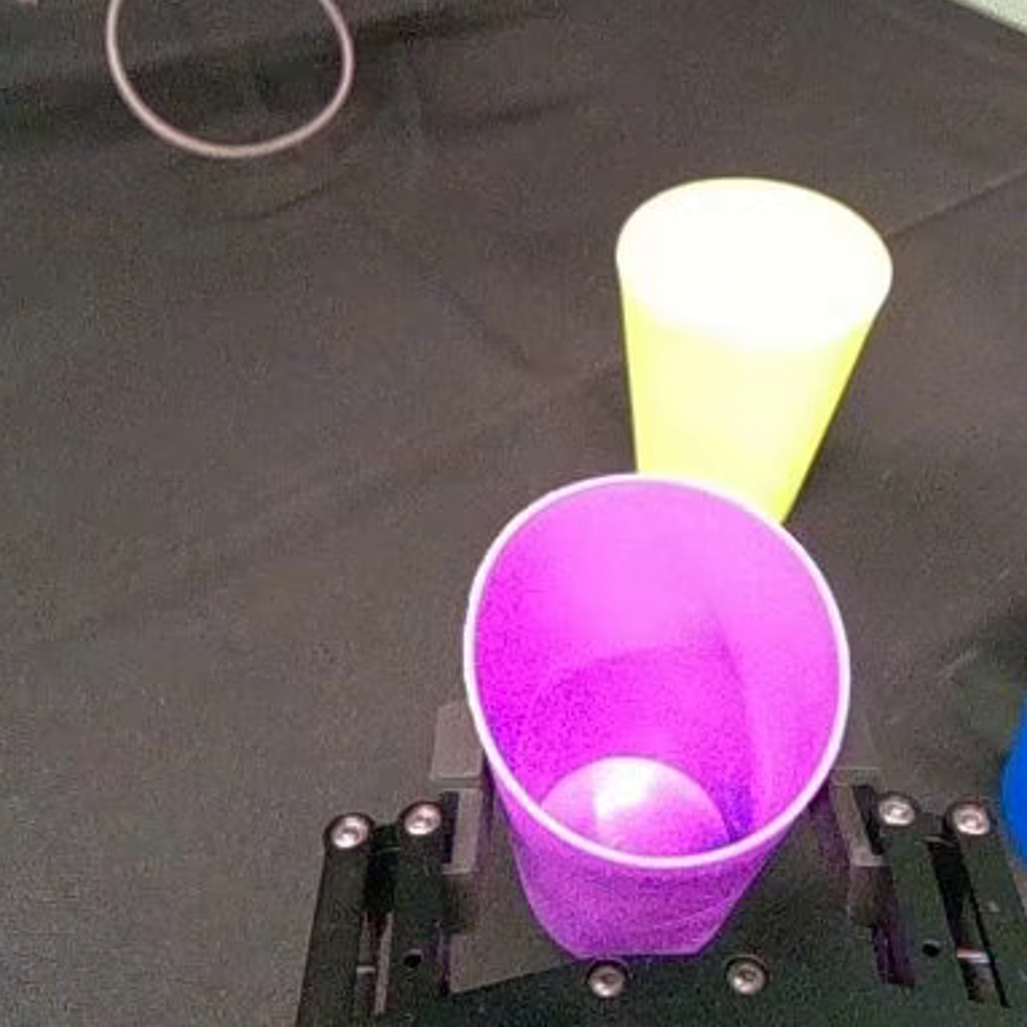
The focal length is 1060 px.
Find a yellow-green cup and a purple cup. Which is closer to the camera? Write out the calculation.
Yellow-green cup: pixel (752, 282), depth: about 25.7 cm
Purple cup: pixel (658, 658), depth: about 19.0 cm
Compare the depths: 19.0 < 25.7
Closer: purple cup
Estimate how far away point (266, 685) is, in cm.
25.6
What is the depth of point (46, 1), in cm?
53.3
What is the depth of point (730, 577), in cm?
17.6
